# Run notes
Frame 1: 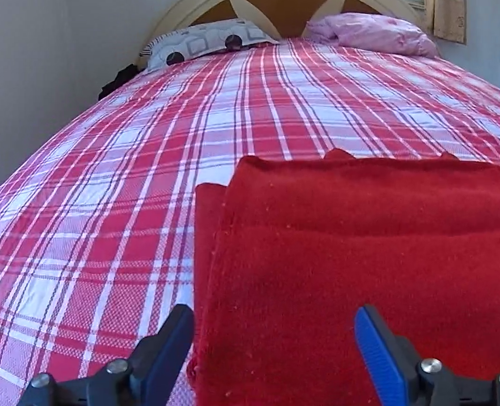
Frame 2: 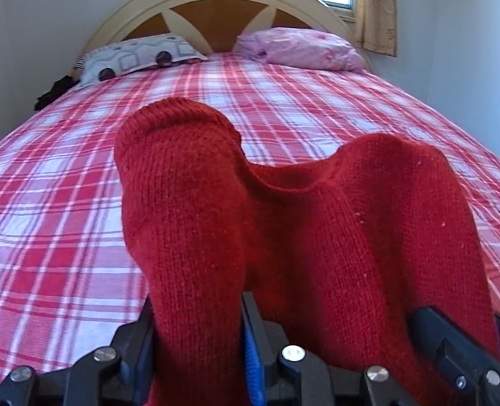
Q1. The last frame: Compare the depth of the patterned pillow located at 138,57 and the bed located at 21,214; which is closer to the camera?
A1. The bed

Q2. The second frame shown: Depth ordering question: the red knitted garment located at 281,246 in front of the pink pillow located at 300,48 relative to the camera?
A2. Yes

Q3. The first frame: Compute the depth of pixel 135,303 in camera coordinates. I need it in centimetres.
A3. 19cm

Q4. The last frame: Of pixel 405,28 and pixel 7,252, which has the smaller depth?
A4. Pixel 7,252

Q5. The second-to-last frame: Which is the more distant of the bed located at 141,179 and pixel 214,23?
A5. Pixel 214,23

